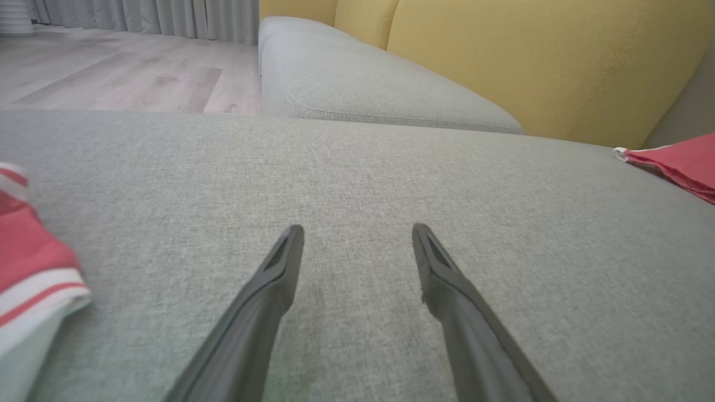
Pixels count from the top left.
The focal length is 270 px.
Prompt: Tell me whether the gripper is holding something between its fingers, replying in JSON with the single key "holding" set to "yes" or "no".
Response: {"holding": "no"}

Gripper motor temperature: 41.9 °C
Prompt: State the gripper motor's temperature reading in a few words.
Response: 41.9 °C

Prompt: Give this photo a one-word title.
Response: Sofa

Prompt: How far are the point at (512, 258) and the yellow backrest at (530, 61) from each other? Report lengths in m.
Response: 0.732

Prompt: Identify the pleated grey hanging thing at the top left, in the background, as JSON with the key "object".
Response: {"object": "curtain"}

